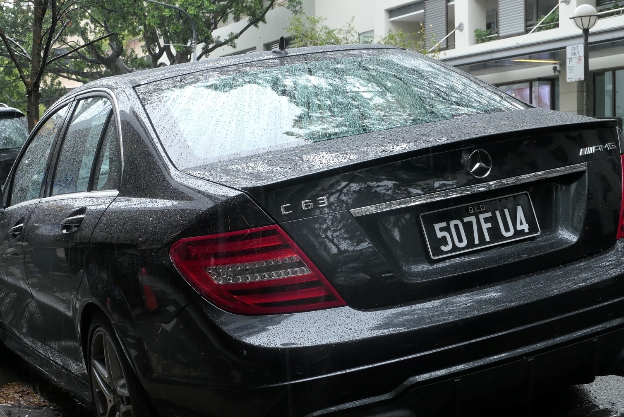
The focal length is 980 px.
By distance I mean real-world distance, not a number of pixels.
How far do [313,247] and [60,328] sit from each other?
177 centimetres

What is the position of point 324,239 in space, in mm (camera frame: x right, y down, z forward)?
(38, 97, 3093)

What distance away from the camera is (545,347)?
3.31 metres

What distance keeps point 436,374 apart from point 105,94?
213 centimetres

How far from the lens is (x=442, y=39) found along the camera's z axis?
34055mm

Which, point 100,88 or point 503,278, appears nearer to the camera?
point 503,278

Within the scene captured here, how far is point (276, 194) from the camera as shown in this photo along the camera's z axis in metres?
3.08

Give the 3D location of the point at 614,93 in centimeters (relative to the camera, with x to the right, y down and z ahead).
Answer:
(874, -332, 2895)

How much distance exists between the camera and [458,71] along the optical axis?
4.56m

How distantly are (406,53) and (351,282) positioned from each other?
1.81 meters

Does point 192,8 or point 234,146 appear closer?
point 234,146

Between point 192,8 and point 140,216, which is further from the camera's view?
point 192,8

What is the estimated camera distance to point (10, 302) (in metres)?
5.27

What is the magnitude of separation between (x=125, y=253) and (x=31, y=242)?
1379mm

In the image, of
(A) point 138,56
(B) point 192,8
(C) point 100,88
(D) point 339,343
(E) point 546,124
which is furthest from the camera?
(A) point 138,56

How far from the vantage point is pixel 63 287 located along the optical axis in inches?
164

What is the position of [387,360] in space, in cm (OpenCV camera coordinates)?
(23, 47, 305)

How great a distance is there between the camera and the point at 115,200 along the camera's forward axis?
380 cm

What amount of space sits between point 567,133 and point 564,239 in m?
0.38

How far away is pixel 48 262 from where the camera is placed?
439 cm

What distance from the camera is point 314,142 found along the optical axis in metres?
3.56

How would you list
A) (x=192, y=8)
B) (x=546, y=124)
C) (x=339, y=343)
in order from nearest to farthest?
(x=339, y=343)
(x=546, y=124)
(x=192, y=8)

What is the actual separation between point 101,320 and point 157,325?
57 cm
